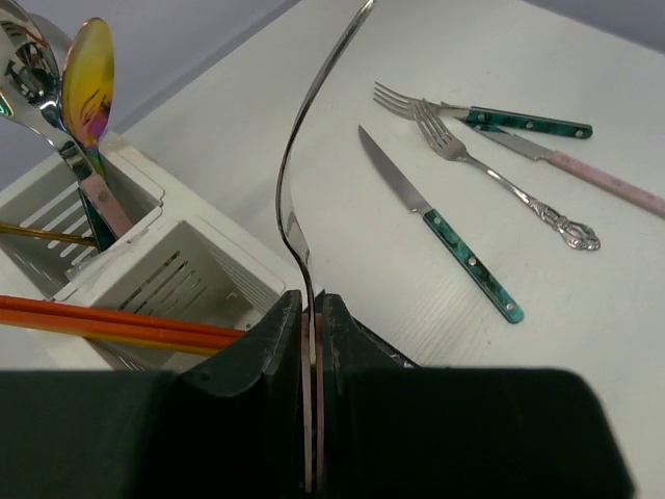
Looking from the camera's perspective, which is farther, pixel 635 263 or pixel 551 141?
pixel 551 141

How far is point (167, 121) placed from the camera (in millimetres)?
428

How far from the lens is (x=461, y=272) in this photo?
0.330 m

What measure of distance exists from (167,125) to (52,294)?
0.269 metres

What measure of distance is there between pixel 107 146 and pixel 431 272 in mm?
248

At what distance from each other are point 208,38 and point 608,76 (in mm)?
443

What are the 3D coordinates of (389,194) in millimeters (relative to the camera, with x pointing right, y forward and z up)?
(56, 368, 55)

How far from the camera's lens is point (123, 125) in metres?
0.440

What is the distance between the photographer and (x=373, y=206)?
363 millimetres

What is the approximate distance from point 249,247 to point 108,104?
129mm

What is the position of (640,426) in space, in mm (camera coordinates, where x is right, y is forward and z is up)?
(25, 31, -13)

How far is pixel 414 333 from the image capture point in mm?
310

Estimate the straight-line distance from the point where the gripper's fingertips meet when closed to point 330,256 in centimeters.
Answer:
19.5

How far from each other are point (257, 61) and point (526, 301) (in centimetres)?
37.7

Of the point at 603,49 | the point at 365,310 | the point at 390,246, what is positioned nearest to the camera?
the point at 365,310

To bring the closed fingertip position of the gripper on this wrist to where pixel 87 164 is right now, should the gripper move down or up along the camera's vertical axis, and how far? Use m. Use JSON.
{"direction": "up", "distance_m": 0.069}

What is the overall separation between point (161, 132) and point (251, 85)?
10.9 cm

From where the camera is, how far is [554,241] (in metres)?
0.337

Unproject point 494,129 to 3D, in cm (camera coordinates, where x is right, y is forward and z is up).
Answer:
(16.2, 39.2, 12.3)

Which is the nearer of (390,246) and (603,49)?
(390,246)

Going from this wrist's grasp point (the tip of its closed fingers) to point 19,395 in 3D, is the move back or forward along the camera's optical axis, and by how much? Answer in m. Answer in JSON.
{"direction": "back", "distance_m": 0.117}

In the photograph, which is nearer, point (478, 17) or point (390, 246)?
point (390, 246)

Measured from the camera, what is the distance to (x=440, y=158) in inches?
15.05

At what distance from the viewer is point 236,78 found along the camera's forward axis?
0.449 m

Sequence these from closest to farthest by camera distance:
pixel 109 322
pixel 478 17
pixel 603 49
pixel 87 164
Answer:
pixel 109 322 < pixel 87 164 < pixel 603 49 < pixel 478 17

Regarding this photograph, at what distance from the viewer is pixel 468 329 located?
1.014 ft

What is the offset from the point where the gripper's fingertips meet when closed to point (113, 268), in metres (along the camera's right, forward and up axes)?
(-0.102, 0.054, 0.011)
